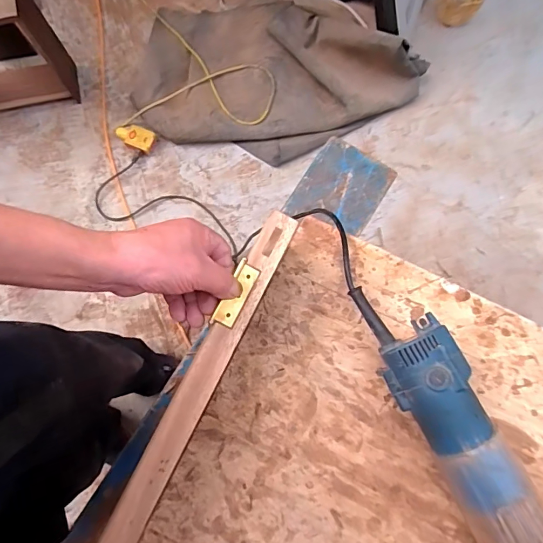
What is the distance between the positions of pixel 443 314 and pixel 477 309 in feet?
0.134

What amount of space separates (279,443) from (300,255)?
0.215 meters

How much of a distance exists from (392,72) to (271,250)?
1105 millimetres

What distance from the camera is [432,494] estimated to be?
0.467m

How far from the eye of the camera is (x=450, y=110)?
4.476 ft

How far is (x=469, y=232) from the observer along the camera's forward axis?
1.279 meters

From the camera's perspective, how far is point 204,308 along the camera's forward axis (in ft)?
1.303

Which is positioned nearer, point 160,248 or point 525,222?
point 160,248

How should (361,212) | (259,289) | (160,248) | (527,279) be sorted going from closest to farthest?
1. (160,248)
2. (259,289)
3. (361,212)
4. (527,279)

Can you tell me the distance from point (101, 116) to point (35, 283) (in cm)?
116.3

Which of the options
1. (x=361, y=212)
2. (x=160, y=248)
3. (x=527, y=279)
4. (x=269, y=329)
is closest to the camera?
(x=160, y=248)

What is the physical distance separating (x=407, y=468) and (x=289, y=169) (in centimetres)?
98.0

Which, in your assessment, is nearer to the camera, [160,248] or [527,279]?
[160,248]

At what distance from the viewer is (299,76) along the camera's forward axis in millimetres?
1331

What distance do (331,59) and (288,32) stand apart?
6.23 inches

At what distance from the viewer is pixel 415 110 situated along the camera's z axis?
4.417 ft

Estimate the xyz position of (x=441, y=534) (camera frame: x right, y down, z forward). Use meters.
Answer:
(0.177, 0.275, 0.461)

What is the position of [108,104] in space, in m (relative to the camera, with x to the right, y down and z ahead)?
(-0.523, -0.534, 1.311)

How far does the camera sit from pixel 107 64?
132.9 cm

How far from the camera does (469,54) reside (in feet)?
4.588

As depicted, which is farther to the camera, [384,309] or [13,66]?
[13,66]

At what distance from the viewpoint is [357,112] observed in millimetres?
1291

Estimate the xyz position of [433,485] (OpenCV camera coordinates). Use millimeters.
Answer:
(173, 229, 470)
